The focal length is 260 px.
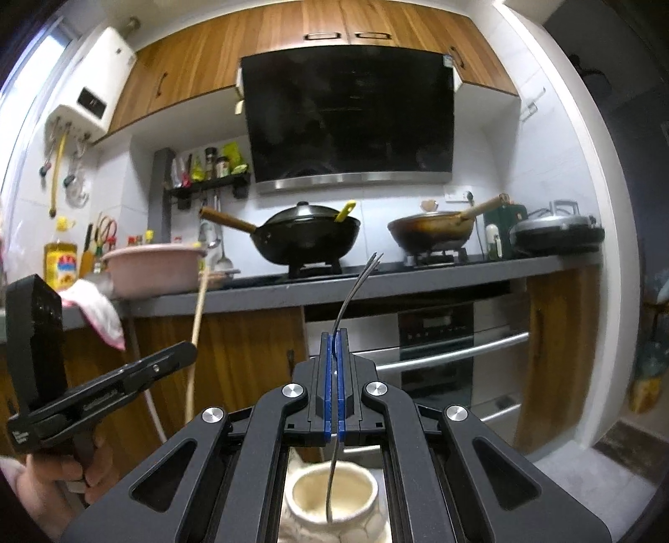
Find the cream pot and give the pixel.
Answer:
(335, 498)

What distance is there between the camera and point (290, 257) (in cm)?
75.7

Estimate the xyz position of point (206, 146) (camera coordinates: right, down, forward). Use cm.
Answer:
(-66.4, -66.9, 108.8)

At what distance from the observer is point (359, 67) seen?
0.77 metres

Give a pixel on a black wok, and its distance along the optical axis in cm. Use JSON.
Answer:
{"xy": [309, 233], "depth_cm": 70.4}

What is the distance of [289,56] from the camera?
2.372ft

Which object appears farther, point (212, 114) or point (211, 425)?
point (212, 114)

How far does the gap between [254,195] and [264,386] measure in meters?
0.88

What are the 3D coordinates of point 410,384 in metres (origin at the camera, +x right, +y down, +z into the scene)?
(0.175, 0.252, 0.541)

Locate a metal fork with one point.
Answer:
(355, 287)

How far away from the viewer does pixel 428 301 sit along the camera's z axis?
1.896 ft

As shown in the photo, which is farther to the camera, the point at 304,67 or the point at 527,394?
the point at 304,67

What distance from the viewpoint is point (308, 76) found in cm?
78.8

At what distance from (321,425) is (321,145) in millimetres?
1077

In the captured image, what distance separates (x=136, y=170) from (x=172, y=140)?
0.753ft

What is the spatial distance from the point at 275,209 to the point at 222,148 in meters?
0.41

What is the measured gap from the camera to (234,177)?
1.00 meters

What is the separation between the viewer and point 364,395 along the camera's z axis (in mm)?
80

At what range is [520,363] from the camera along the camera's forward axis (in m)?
0.55

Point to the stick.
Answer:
(196, 326)

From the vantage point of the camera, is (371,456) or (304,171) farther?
(304,171)

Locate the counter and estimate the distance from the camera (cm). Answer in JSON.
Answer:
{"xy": [251, 295], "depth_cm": 50.7}
